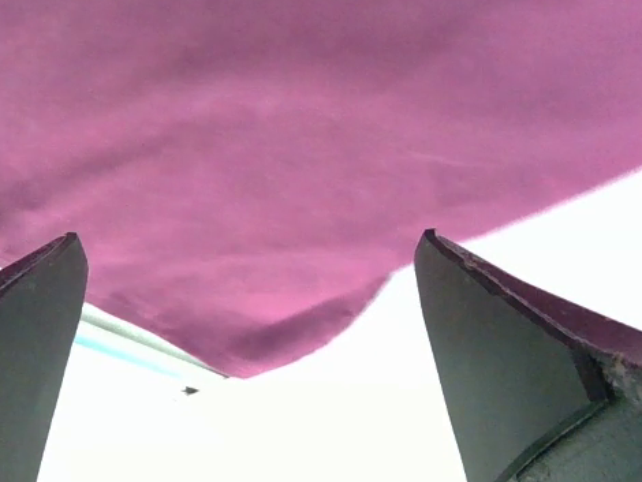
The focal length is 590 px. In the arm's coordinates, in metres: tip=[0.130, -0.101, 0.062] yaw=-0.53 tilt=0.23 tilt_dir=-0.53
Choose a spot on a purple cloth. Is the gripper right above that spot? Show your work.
Purple cloth: at (246, 59)
Where the gripper would land: (209, 100)
Error right in the picture ≈ 0.012 m
Error up in the picture ≈ 0.014 m
Picture right, in the arm's axes = (cos(yaw), sin(yaw)) = (cos(-0.53), sin(-0.53)) = (0.863, -0.506)
Picture up, in the arm's axes = (-sin(yaw), cos(yaw)) = (0.506, 0.863)
Move = error right × picture right + error up × picture up = 0.012 × (0.863, -0.506) + 0.014 × (0.506, 0.863) = (0.017, 0.006) m
Goal = tip + move = (0.130, -0.101) + (0.017, 0.006) = (0.147, -0.095) m
Distance to move = √(0.017² + 0.006²) = 0.018 m
Lined up (within 0.02 m)? 0.018 < 0.02, so yes
